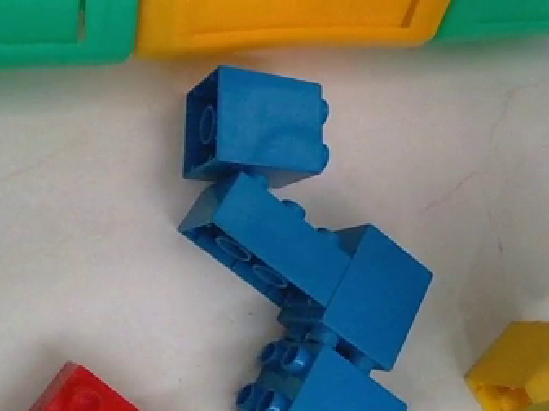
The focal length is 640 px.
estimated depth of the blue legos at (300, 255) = 20.5 cm
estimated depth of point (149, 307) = 21.2 cm
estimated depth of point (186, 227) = 21.4 cm
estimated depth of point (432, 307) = 26.6 cm
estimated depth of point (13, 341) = 19.2 cm
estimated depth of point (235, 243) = 20.2 cm
